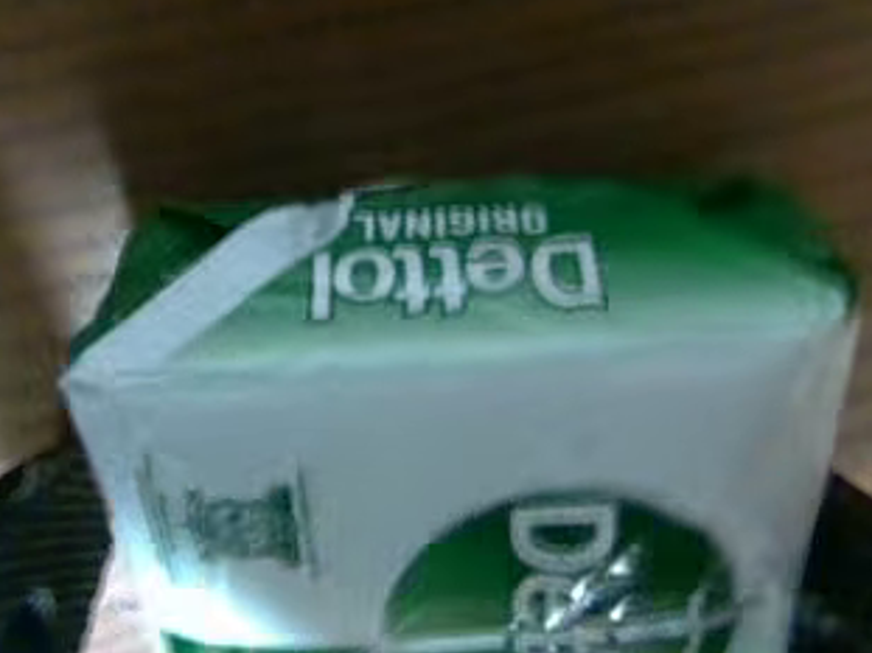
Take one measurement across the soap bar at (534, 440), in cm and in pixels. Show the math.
True size ~ 5.6 cm
Opposite edges: (82, 440), (831, 440)
Size in pixels = 831 - 82 = 749 px
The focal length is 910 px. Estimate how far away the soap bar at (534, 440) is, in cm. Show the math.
Distance from the camera = focal length * true size / size in pixels = 910 * 5.6 / 749 = 6.8 cm
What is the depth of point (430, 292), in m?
0.067
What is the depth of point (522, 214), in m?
0.074
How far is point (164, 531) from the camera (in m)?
0.068
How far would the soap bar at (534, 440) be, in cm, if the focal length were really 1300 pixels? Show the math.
Distance from the camera = focal length * true size / size in pixels = 1300 * 5.6 / 749 = 9.7 cm
